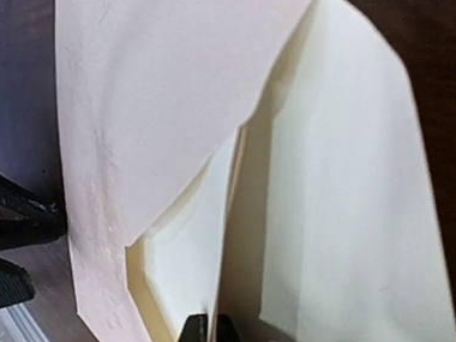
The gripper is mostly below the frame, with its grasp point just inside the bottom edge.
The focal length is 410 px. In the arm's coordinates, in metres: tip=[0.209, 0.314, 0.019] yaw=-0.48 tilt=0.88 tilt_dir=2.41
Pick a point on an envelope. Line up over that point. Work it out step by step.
Envelope: pixel (247, 179)
Spot straight below the gripper: (225, 324)
Gap right in the picture ≈ 0.007 m
Gap up in the picture ≈ 0.043 m
Picture right, in the arm's axes = (cos(yaw), sin(yaw)) = (cos(-0.48), sin(-0.48)) = (0.887, -0.462)
Picture up, in the arm's axes = (-sin(yaw), cos(yaw)) = (0.462, 0.887)
Move = gap right × picture right + gap up × picture up = 0.007 × (0.887, -0.462) + 0.043 × (0.462, 0.887) = (0.026, 0.035) m
New position = tip + move = (0.209, 0.314) + (0.026, 0.035) = (0.235, 0.349) m
Length of the move = √(0.026² + 0.035²) = 0.044 m
Already lined up (within 0.02 m)? 0.044 ≥ 0.02, so no
